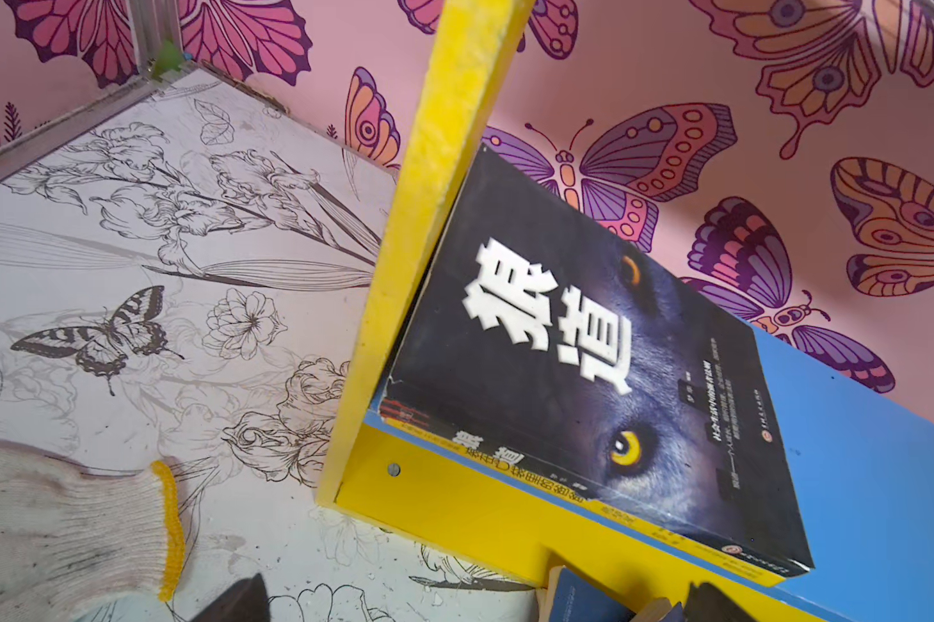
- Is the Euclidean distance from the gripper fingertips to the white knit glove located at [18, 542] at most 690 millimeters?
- yes
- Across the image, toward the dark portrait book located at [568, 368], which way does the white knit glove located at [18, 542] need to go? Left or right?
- right
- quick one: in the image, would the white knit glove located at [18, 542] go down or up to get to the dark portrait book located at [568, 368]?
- up
